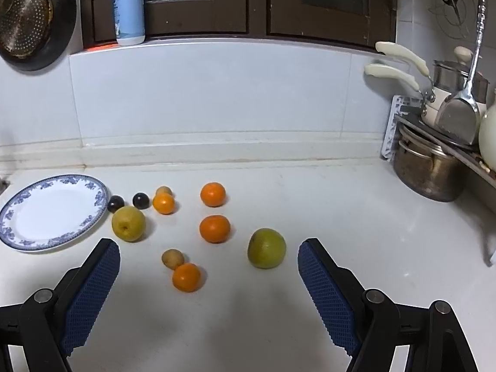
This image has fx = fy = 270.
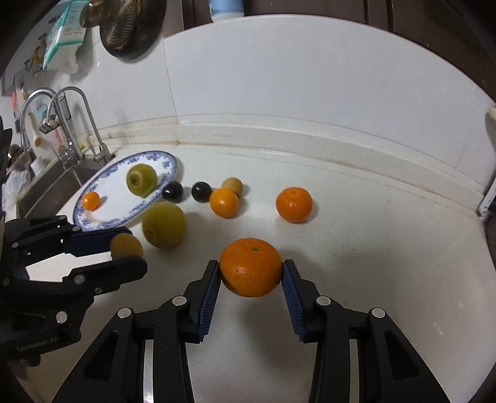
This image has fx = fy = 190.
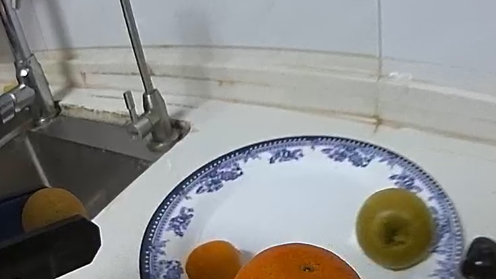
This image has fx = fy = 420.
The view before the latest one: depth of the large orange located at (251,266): 0.103 m
